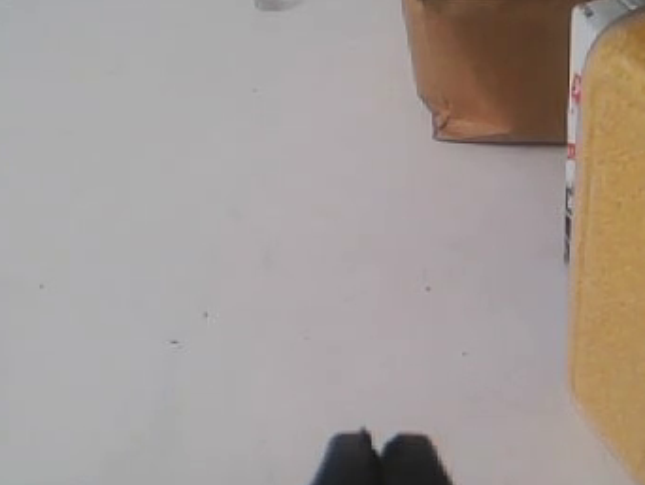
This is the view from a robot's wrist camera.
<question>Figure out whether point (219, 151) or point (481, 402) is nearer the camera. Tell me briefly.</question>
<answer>Point (481, 402).</answer>
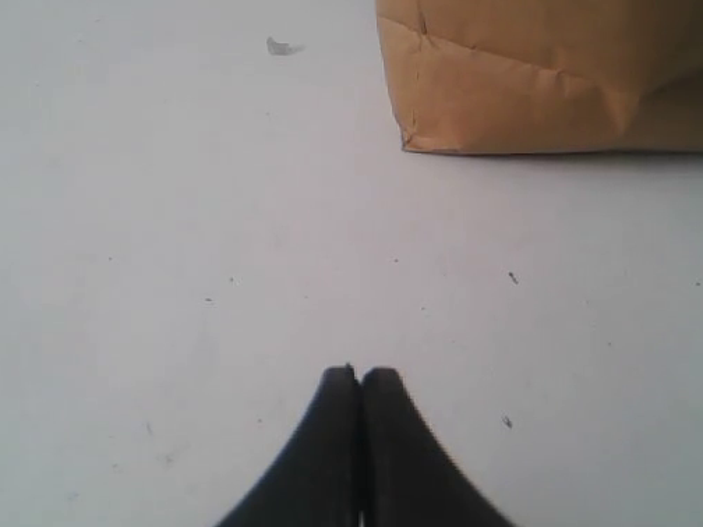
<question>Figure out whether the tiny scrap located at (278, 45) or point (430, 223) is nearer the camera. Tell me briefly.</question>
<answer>Point (430, 223).</answer>
